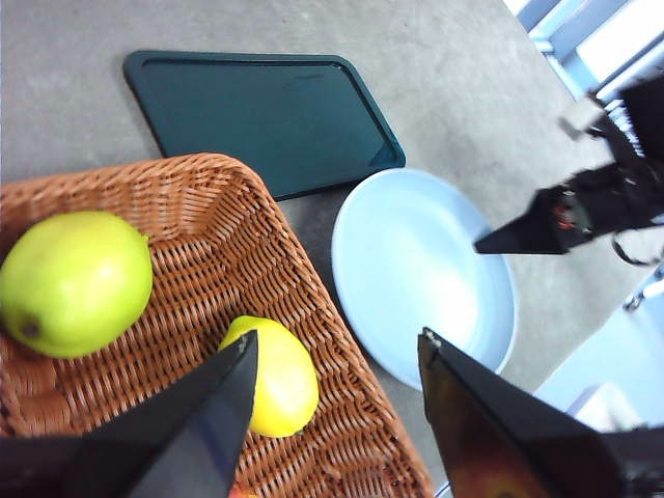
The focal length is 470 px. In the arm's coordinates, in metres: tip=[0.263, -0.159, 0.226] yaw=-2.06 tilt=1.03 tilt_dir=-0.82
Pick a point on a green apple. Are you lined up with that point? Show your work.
Green apple: pixel (73, 281)
Going straight down, the gripper lands at: (171, 465)
Gap right in the picture ~ -0.078 m
Gap up in the picture ~ 0.066 m
Picture right, in the arm's axes = (cos(yaw), sin(yaw)) = (cos(-2.06), sin(-2.06)) = (-0.470, -0.883)
Picture up, in the arm's axes = (-sin(yaw), cos(yaw)) = (0.883, -0.470)
Move = gap right * picture right + gap up * picture up = -0.078 * (-0.470, -0.883) + 0.066 * (0.883, -0.470) = (0.095, 0.038) m
Goal = tip + move = (0.263, -0.159) + (0.095, 0.038) = (0.358, -0.121) m
Length of the move = sqrt(0.095**2 + 0.038**2) = 0.102 m
Lined up (within 0.02 m)? 0.102 >= 0.02, so no
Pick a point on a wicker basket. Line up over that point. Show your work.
Wicker basket: pixel (134, 186)
Going straight down, the gripper lands at: (171, 465)
Gap right in the picture ~ -0.066 m
Gap up in the picture ~ 0.150 m
Picture right, in the arm's axes = (cos(yaw), sin(yaw)) = (cos(-2.06), sin(-2.06)) = (-0.470, -0.883)
Picture up, in the arm's axes = (-sin(yaw), cos(yaw)) = (0.883, -0.470)
Move = gap right * picture right + gap up * picture up = -0.066 * (-0.470, -0.883) + 0.150 * (0.883, -0.470) = (0.163, -0.012) m
Goal = tip + move = (0.263, -0.159) + (0.163, -0.012) = (0.426, -0.171) m
Length of the move = sqrt(0.163**2 + (-0.012)**2) = 0.163 m
Lined up to begin with (within 0.02 m)? 0.163 >= 0.02, so no
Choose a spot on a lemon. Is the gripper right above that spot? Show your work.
Lemon: pixel (274, 380)
Going straight down, the gripper lands at: (171, 465)
Gap right in the picture ~ 0.038 m
Gap up in the picture ~ 0.039 m
Picture right, in the arm's axes = (cos(yaw), sin(yaw)) = (cos(-2.06), sin(-2.06)) = (-0.470, -0.883)
Picture up, in the arm's axes = (-sin(yaw), cos(yaw)) = (0.883, -0.470)
Move = gap right * picture right + gap up * picture up = 0.038 * (-0.470, -0.883) + 0.039 * (0.883, -0.470) = (0.017, -0.052) m
Goal = tip + move = (0.263, -0.159) + (0.017, -0.052) = (0.280, -0.211) m
Length of the move = sqrt(0.017**2 + (-0.052)**2) = 0.055 m
Lined up (within 0.02 m)? 0.055 >= 0.02, so no
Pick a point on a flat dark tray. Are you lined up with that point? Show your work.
Flat dark tray: pixel (266, 119)
Going straight down, the gripper lands at: (171, 465)
Gap right in the picture ~ 0.028 m
Gap up in the picture ~ 0.314 m
Picture right, in the arm's axes = (cos(yaw), sin(yaw)) = (cos(-2.06), sin(-2.06)) = (-0.470, -0.883)
Picture up, in the arm's axes = (-sin(yaw), cos(yaw)) = (0.883, -0.470)
Move = gap right * picture right + gap up * picture up = 0.028 * (-0.470, -0.883) + 0.314 * (0.883, -0.470) = (0.264, -0.172) m
Goal = tip + move = (0.263, -0.159) + (0.264, -0.172) = (0.527, -0.331) m
Length of the move = sqrt(0.264**2 + (-0.172)**2) = 0.315 m
Lined up (within 0.02 m)? 0.315 >= 0.02, so no
